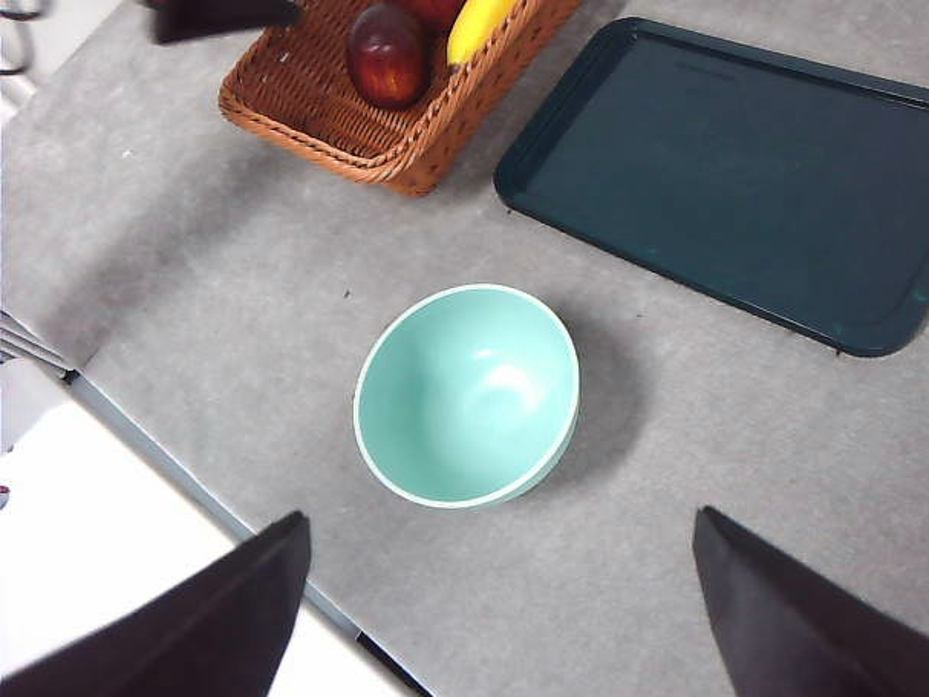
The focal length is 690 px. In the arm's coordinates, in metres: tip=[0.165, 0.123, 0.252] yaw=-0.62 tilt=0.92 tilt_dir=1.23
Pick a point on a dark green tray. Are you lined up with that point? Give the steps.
Dark green tray: at (801, 190)
Where the gripper would land if lowered vertically: (672, 663)
Error right in the picture ≈ 0.100 m
Error up in the picture ≈ 0.241 m
Picture right, in the arm's axes = (cos(yaw), sin(yaw)) = (cos(-0.62), sin(-0.62)) = (0.814, -0.581)
Picture up, in the arm's axes = (-sin(yaw), cos(yaw)) = (0.581, 0.814)
Move = error right × picture right + error up × picture up = 0.100 × (0.814, -0.581) + 0.241 × (0.581, 0.814) = (0.221, 0.138) m
New position = tip + move = (0.165, 0.123) + (0.221, 0.138) = (0.386, 0.261) m
Length of the move = √(0.221² + 0.138²) = 0.261 m
Lined up (within 0.02 m)? 0.261 ≥ 0.02, so no
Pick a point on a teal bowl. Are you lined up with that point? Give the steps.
Teal bowl: at (467, 386)
Where the gripper would land if lowered vertically: (672, 663)
Error right in the picture ≈ -0.100 m
Error up in the picture ≈ 0.150 m
Picture right, in the arm's axes = (cos(yaw), sin(yaw)) = (cos(-0.62), sin(-0.62)) = (0.814, -0.581)
Picture up, in the arm's axes = (-sin(yaw), cos(yaw)) = (0.581, 0.814)
Move = error right × picture right + error up × picture up = -0.100 × (0.814, -0.581) + 0.150 × (0.581, 0.814) = (0.006, 0.180) m
New position = tip + move = (0.165, 0.123) + (0.006, 0.180) = (0.171, 0.303) m
Length of the move = √(0.006² + 0.180²) = 0.180 m
Lined up (within 0.02 m)? 0.180 ≥ 0.02, so no
